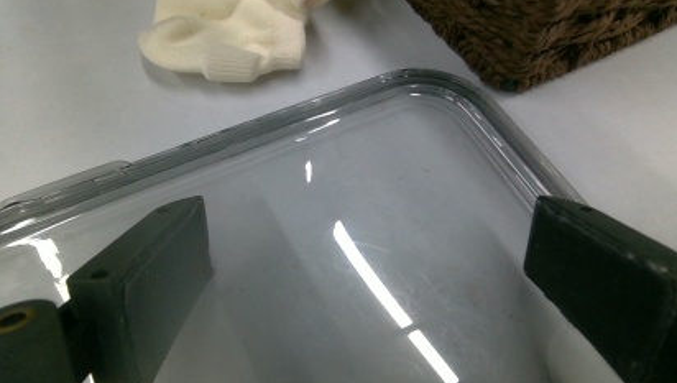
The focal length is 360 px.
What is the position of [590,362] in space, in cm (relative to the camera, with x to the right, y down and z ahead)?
(6.6, 4.5, 9.3)

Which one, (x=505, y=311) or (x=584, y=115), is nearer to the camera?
(x=505, y=311)

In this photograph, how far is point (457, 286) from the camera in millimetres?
103

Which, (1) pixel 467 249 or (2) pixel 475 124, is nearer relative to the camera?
(1) pixel 467 249

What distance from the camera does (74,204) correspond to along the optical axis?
4.52 inches

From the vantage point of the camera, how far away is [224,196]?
0.383 feet

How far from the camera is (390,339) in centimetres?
9.6

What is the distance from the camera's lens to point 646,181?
0.119 meters

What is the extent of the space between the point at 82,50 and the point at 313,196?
4.94 inches

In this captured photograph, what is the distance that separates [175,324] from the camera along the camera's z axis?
72 millimetres

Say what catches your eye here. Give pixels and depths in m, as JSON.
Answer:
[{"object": "bench", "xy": [61, 109], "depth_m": 0.137}]

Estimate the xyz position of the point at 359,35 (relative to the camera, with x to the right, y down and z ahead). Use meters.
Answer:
(0.009, -0.068, 0.154)

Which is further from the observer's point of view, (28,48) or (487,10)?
(28,48)

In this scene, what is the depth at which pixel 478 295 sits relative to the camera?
0.101 m

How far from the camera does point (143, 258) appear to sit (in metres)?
0.061

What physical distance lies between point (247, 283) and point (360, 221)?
3.9cm

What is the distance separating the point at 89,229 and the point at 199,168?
0.126ft

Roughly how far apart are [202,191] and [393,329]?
0.242 ft
